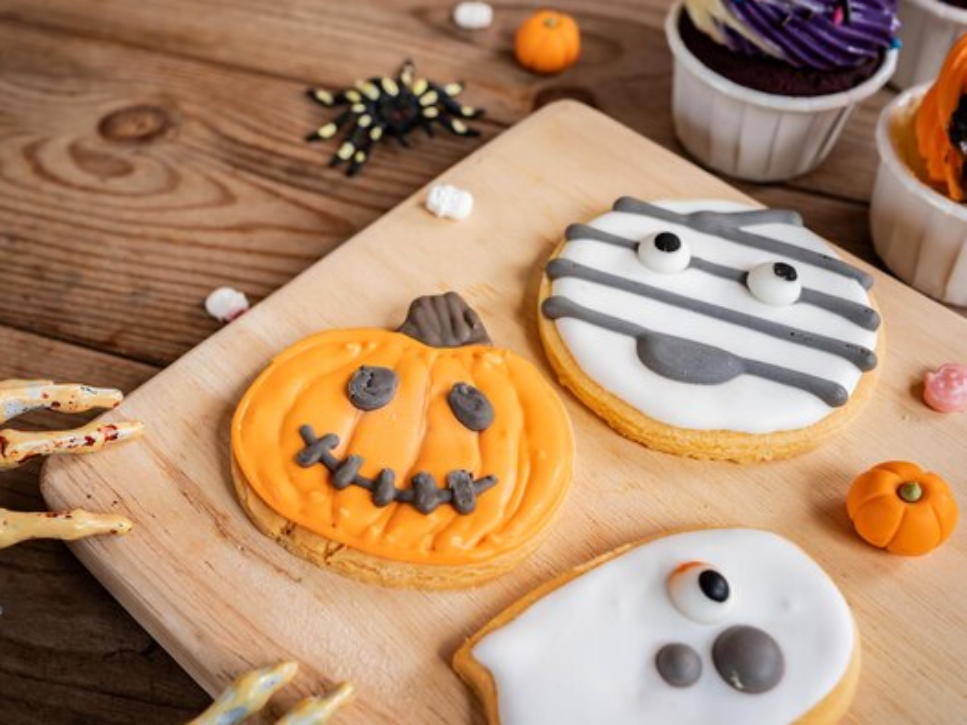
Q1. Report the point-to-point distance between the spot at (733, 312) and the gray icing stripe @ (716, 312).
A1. 0.004 meters.

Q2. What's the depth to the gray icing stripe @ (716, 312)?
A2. 0.411 meters.

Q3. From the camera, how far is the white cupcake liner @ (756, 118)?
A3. 0.460 meters.

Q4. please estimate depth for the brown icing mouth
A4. 0.380 meters.

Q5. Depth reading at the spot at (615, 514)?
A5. 0.392 meters.

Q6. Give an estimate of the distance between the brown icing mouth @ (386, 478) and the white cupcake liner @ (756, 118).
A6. 0.156 meters.

